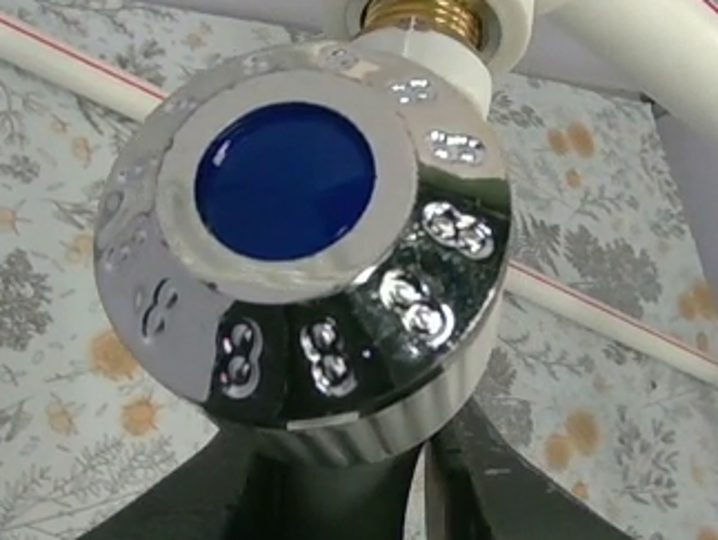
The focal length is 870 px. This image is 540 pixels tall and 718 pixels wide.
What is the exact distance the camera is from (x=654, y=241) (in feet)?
2.910

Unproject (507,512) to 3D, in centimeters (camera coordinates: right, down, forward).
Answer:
(1.5, 2.4, 8.7)

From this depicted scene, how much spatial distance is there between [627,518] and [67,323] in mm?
485

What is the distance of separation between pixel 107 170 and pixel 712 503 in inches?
24.29

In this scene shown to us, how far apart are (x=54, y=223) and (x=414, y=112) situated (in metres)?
0.453

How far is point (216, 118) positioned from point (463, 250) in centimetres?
3.0

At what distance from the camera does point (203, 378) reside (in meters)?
0.084

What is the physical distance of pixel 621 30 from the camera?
184 millimetres

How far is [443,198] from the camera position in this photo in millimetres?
85

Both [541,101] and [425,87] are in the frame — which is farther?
[541,101]

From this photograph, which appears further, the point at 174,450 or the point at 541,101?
the point at 541,101

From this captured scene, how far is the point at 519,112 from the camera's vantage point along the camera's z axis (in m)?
0.817

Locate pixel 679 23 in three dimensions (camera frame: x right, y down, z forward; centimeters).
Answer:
(6.9, -5.3, 18.8)

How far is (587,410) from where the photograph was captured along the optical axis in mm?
734

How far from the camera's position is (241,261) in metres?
0.084

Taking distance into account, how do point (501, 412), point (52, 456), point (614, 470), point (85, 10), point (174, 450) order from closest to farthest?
point (52, 456)
point (174, 450)
point (85, 10)
point (501, 412)
point (614, 470)

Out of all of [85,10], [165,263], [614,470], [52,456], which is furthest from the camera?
[614,470]

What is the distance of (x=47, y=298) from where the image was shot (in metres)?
0.487

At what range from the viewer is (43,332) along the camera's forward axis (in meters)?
0.480

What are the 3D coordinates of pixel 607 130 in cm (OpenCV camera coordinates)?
(25.9, -14.5, 90.4)

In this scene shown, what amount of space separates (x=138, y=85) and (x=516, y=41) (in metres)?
0.458

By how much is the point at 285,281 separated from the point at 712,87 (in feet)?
0.495

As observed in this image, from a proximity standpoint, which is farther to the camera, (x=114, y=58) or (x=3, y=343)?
(x=114, y=58)
